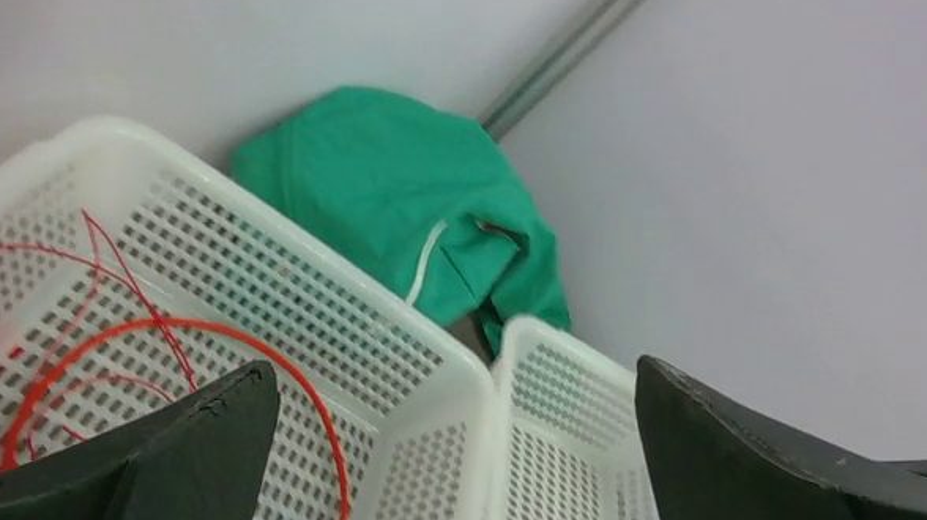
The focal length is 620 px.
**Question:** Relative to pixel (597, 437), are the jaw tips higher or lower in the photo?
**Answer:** higher

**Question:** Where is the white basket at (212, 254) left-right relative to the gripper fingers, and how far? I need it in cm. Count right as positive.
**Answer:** -17.7

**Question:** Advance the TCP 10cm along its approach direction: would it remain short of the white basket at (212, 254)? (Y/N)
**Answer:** Y

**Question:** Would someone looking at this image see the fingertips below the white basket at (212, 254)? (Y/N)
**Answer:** Y

